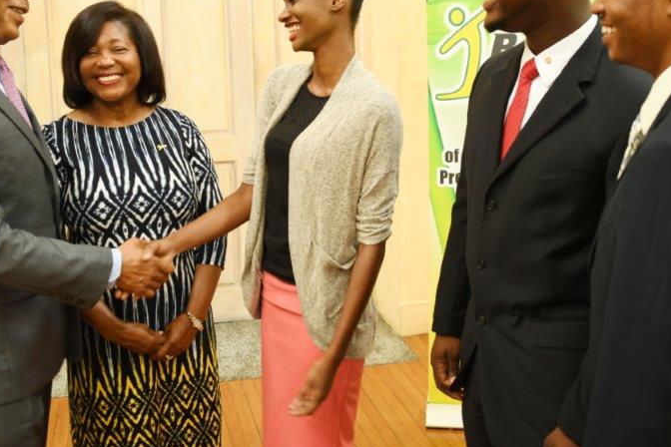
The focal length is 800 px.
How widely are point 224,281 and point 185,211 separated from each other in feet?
8.22

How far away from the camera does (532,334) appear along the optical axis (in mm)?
1489

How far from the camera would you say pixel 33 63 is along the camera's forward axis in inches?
160

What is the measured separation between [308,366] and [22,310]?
2.19 feet

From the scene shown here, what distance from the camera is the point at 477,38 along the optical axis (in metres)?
3.03

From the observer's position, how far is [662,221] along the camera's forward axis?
3.40ft

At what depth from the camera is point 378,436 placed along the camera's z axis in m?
3.26

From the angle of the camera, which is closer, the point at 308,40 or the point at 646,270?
the point at 646,270

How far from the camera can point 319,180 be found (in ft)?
6.03

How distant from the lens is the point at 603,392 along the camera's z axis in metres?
1.12

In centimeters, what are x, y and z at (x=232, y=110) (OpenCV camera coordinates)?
(-57, -62, 437)

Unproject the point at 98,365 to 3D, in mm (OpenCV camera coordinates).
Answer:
(-607, 363, 2070)

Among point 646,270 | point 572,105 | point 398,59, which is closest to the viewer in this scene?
point 646,270

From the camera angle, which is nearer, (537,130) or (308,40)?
(537,130)

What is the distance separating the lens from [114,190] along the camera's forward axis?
6.53 ft

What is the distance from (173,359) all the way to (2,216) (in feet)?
2.22

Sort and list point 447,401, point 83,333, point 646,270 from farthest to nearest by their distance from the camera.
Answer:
point 447,401, point 83,333, point 646,270

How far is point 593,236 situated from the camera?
4.78 ft

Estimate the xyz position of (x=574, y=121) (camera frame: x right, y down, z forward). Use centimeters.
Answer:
(43, -18, 144)

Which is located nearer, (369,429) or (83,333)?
(83,333)

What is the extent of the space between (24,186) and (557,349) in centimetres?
113

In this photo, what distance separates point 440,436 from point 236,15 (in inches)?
95.0

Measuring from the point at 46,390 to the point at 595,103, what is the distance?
1.34 metres
